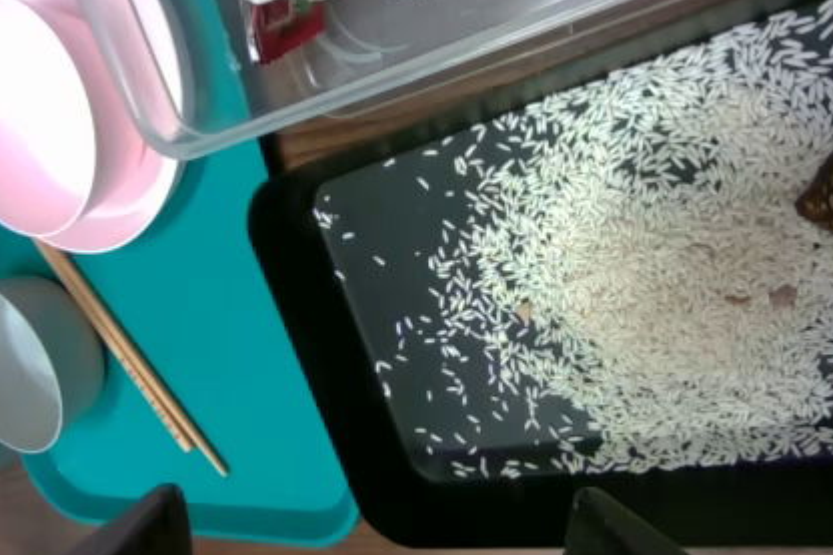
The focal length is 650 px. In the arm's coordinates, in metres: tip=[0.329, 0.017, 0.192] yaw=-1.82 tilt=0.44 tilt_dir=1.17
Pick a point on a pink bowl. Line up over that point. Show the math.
Pink bowl: pixel (45, 147)
Going straight down, the gripper lands at: (586, 214)
Error right in the image ~ -0.309 m
Error up in the image ~ 0.004 m
Image right, in the arm's axes = (cos(yaw), sin(yaw)) = (cos(-1.82), sin(-1.82)) = (-0.247, -0.969)
Image up, in the arm's axes = (-sin(yaw), cos(yaw)) = (0.969, -0.247)
Move = error right * image right + error up * image up = -0.309 * (-0.247, -0.969) + 0.004 * (0.969, -0.247) = (0.080, 0.298) m
Goal = tip + move = (0.329, 0.017) + (0.080, 0.298) = (0.409, 0.315) m
Distance to move = sqrt(0.080**2 + 0.298**2) = 0.309 m
Lined up to begin with (within 0.02 m)? 0.309 >= 0.02, so no
